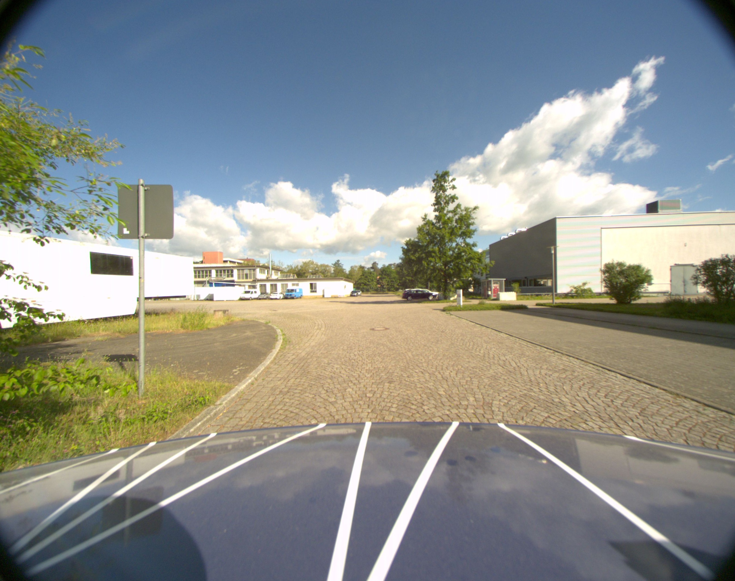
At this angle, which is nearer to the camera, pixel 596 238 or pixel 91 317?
pixel 91 317

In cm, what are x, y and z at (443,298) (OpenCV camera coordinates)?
(952, 57, 3294)

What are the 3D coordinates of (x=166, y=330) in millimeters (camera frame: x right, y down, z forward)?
(-8066, 1497, 10308)

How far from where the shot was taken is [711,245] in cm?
2668

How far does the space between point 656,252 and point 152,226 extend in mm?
40585

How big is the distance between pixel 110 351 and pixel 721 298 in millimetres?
22187

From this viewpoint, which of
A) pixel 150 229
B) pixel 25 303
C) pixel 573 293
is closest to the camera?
pixel 150 229

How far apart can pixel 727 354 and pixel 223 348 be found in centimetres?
1198

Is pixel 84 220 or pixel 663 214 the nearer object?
pixel 84 220

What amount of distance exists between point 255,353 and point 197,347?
2184mm

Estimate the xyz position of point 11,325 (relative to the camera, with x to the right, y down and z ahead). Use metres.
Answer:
(-3.69, 0.33, 2.66)

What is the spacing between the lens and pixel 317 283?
55.9 m

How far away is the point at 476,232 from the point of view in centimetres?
2671

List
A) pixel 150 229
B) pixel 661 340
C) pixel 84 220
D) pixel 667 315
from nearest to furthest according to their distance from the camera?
pixel 84 220 → pixel 150 229 → pixel 661 340 → pixel 667 315

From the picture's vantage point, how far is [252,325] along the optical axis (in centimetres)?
1262

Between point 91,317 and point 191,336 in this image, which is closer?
point 191,336

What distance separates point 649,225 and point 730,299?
76.1ft

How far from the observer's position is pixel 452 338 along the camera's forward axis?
8.20 metres

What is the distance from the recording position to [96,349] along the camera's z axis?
25.4ft

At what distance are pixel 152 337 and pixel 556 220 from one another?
34791mm

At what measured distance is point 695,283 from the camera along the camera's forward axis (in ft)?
36.3

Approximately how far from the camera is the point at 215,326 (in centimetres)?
1147

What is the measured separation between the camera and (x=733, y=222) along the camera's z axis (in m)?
26.4
